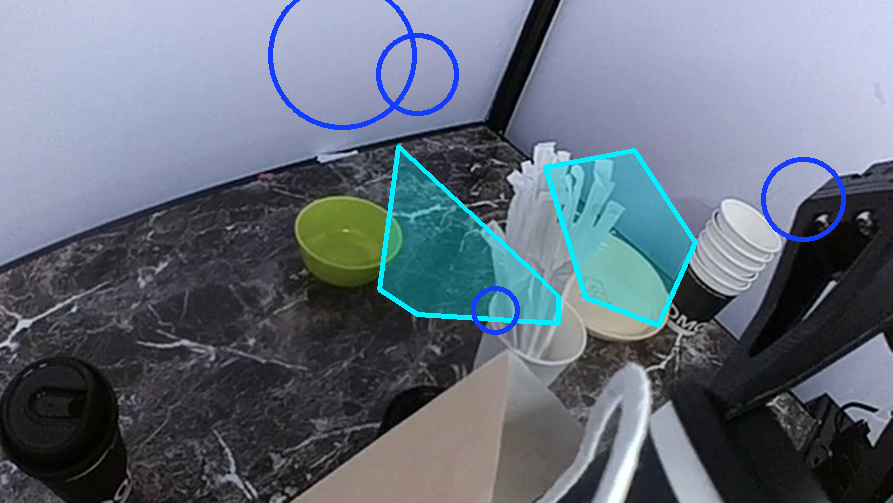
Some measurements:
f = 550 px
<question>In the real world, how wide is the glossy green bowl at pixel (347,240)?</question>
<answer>About 4.5 inches</answer>
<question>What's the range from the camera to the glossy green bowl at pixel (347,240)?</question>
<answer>About 23.2 inches</answer>
